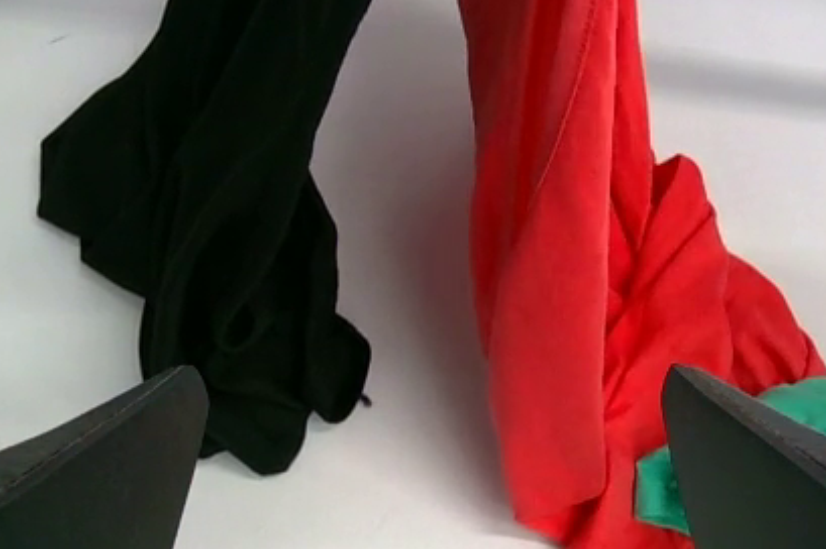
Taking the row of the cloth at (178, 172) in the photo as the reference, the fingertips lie below it.
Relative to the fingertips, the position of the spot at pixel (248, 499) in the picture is lower.
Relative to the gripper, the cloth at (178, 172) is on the left.
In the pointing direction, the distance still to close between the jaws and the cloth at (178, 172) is 20.3 cm.
